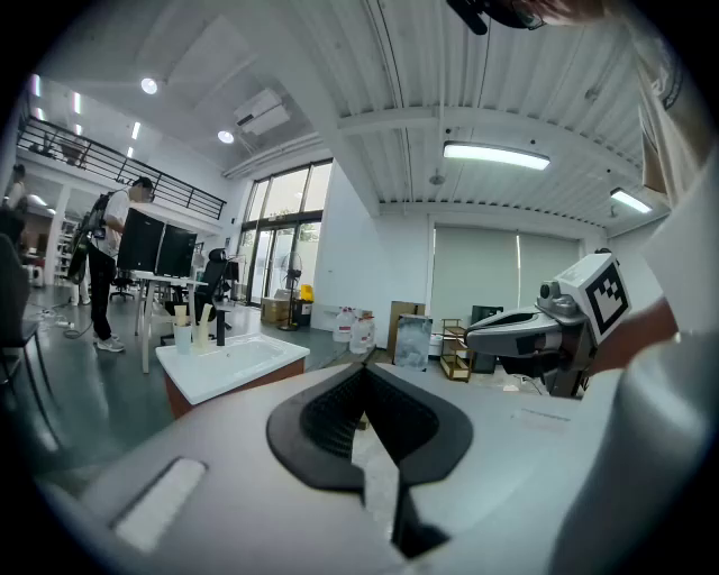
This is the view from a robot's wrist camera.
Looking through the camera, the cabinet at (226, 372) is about 46 cm away.
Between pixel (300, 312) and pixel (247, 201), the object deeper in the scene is pixel (247, 201).
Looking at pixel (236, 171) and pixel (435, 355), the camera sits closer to pixel (435, 355).
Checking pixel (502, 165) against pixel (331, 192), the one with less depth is pixel (502, 165).
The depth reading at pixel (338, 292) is 337 cm.
